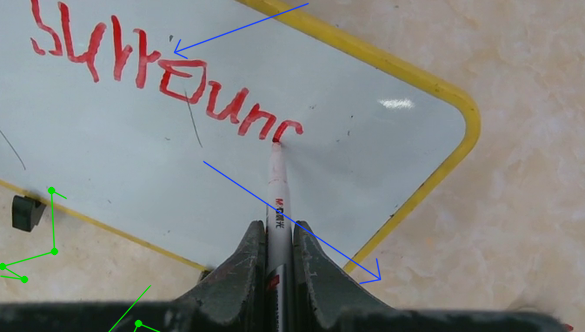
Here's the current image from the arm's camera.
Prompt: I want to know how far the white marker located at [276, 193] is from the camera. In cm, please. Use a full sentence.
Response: The range from the camera to the white marker located at [276, 193] is 15 cm.

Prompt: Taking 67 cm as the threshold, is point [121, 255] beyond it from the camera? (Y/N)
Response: N

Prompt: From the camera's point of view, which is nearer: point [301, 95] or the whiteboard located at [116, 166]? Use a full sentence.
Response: Depth-wise, of point [301, 95] and the whiteboard located at [116, 166], the nearer is point [301, 95].

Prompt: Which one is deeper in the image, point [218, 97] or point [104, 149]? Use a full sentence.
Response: Checking point [104, 149] against point [218, 97], the farther from the camera turns out to be point [104, 149].

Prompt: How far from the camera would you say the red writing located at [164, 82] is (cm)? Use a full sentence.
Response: Seen from the camera, the red writing located at [164, 82] lies at a depth of 18 cm.

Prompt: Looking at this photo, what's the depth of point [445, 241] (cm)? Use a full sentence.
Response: From where the picture was taken, point [445, 241] is about 33 cm away.

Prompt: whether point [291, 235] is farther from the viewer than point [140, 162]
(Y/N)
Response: N

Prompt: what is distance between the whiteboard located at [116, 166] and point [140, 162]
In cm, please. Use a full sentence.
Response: The straight-line distance between the whiteboard located at [116, 166] and point [140, 162] is 2 cm.

